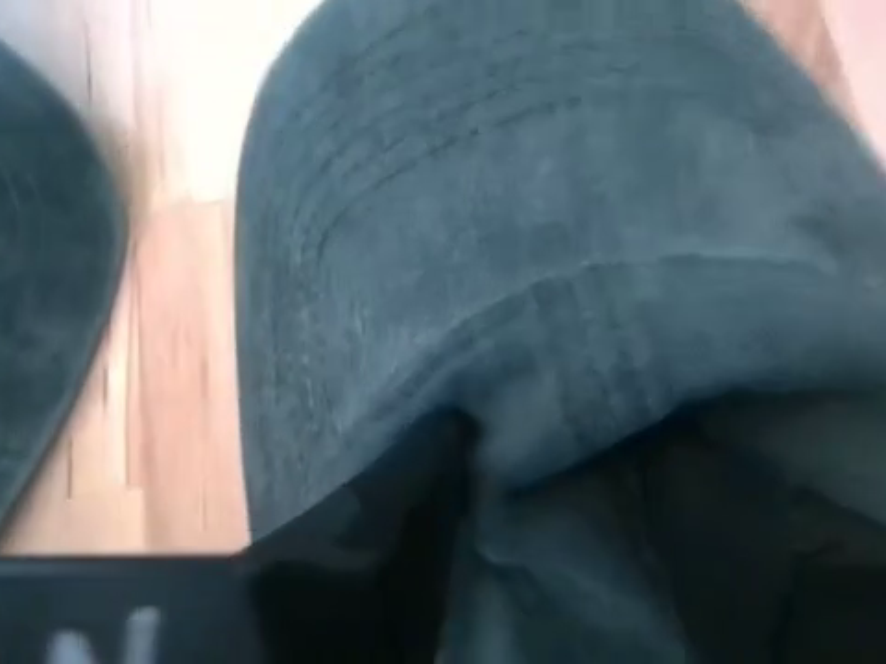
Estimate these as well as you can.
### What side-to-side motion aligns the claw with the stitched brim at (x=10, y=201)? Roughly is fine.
Around 0.13 meters left.

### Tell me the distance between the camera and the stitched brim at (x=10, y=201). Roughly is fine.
I'd say 0.15 meters.

